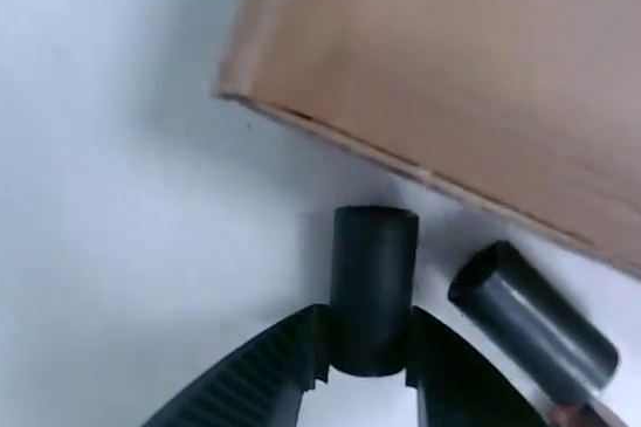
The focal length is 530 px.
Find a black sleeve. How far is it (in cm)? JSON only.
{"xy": [373, 267], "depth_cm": 10.5}
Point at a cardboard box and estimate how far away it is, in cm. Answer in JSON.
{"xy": [503, 85], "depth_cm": 10.9}
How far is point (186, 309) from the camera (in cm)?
12.5
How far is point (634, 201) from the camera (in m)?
0.112
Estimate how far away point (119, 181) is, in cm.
12.0
